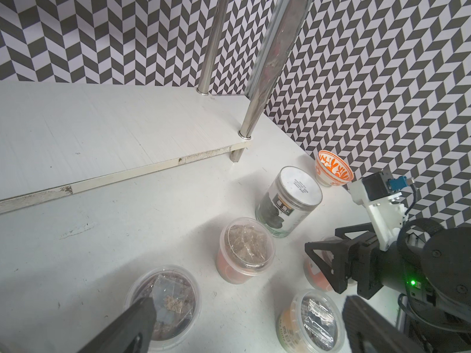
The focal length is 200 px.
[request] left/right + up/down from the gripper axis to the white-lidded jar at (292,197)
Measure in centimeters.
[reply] right 8.3 cm, down 6.4 cm
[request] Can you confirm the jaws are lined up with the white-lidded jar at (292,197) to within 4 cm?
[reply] no
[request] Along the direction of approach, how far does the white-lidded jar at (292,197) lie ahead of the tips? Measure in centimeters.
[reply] 21.0 cm
